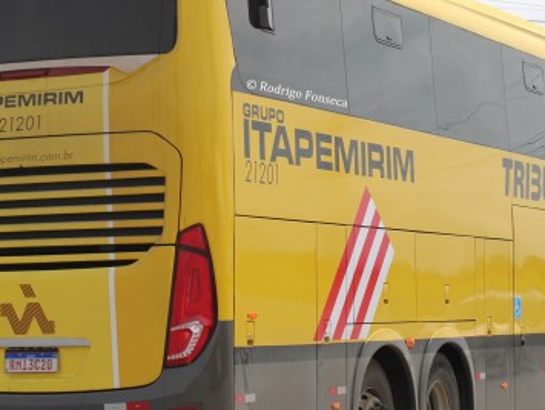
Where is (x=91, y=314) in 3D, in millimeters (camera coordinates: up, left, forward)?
(-709, 1178, 10431)

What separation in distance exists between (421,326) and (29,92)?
4172 mm

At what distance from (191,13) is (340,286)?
256 centimetres

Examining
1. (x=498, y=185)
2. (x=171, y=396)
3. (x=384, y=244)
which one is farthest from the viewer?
(x=498, y=185)

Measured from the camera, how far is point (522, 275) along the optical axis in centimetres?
1546

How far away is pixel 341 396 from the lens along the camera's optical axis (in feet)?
38.6

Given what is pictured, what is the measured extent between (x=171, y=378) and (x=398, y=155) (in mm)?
3535

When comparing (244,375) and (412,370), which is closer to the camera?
(244,375)

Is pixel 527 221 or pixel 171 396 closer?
pixel 171 396

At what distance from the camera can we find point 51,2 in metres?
10.8

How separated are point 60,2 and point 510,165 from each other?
588cm

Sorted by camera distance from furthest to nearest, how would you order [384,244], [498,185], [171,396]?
[498,185] > [384,244] > [171,396]

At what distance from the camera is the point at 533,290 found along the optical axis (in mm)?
15711

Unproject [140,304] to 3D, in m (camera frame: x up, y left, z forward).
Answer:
(-0.64, 0.85, 10.32)

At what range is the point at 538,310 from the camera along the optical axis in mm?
15852

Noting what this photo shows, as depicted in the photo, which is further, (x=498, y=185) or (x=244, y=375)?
(x=498, y=185)

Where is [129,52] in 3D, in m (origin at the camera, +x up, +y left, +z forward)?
(1.00, 0.94, 10.51)

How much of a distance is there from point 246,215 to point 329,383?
5.38ft

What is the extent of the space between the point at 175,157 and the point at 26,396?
1860mm

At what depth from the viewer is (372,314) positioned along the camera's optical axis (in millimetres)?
12379

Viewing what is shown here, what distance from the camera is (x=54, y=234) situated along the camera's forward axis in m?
10.6

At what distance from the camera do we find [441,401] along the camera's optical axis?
13.7 meters

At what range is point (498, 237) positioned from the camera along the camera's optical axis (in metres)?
14.9
